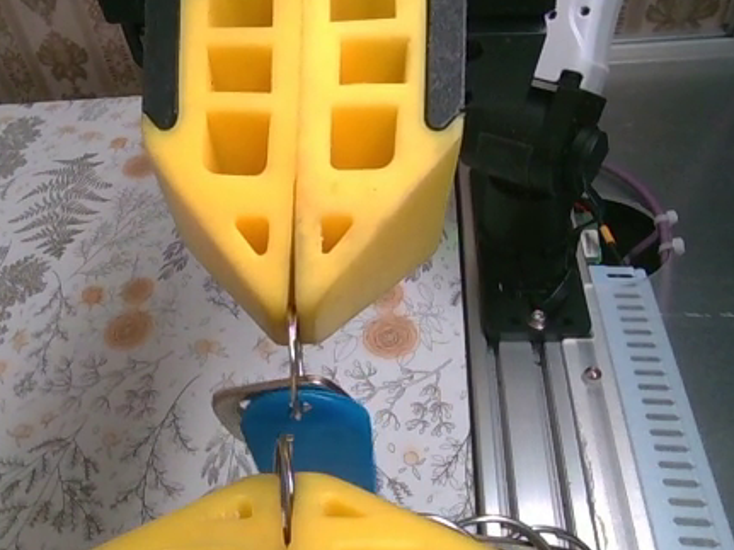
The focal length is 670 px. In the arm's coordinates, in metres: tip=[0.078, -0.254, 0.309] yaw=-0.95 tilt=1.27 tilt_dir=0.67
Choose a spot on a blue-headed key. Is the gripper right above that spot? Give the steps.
Blue-headed key: at (319, 431)
Going straight down, the gripper lands: below the picture
Error right in the picture ≈ 0.005 m
Error up in the picture ≈ 0.015 m
Picture right, in the arm's axes = (cos(yaw), sin(yaw)) = (cos(-0.95), sin(-0.95)) = (0.582, -0.813)
Picture up, in the arm's axes = (-sin(yaw), cos(yaw)) = (0.813, 0.582)
Move = error right × picture right + error up × picture up = 0.005 × (0.582, -0.813) + 0.015 × (0.813, 0.582) = (0.015, 0.005) m
New position = tip + move = (0.078, -0.254) + (0.015, 0.005) = (0.093, -0.249) m
Length of the move = √(0.015² + 0.005²) = 0.016 m
Lined up (within 0.02 m)? 0.016 < 0.02, so yes
